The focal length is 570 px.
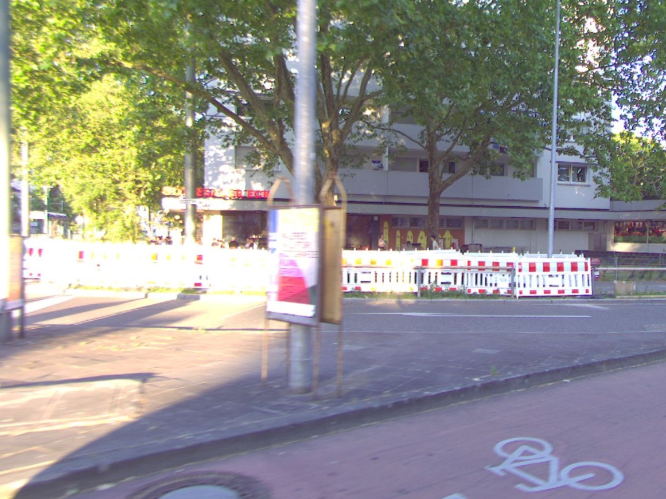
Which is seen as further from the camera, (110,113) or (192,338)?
(110,113)

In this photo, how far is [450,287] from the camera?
49.5ft

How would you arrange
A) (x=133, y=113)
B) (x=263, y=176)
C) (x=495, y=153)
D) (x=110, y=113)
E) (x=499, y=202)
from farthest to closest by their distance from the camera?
(x=110, y=113) → (x=499, y=202) → (x=263, y=176) → (x=495, y=153) → (x=133, y=113)

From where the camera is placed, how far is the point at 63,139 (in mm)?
37538

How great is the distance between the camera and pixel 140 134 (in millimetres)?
25850

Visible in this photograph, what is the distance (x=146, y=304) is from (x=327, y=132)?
42.9 feet

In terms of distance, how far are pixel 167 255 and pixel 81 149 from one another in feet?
95.5

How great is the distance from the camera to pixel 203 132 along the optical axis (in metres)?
21.4

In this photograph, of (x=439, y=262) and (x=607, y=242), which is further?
(x=607, y=242)

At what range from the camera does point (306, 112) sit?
474 cm

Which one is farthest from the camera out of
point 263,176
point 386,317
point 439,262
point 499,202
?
point 499,202

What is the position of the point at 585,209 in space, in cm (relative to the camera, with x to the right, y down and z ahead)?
(1590, -241, 3399)

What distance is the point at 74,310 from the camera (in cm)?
1156

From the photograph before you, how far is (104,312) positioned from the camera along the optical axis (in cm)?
1125

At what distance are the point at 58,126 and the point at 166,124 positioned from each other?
1685 cm

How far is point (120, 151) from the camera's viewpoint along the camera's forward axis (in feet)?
147

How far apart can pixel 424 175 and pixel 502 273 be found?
16269mm

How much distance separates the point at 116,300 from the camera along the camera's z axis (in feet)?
45.0

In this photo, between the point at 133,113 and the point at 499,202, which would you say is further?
the point at 499,202

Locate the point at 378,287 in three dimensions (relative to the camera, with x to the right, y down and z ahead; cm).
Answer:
(127, 97, 1528)

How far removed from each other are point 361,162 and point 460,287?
69.0ft

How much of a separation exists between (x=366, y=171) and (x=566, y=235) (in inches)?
554

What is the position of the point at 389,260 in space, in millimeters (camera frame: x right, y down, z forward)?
(1537, 283, 15123)
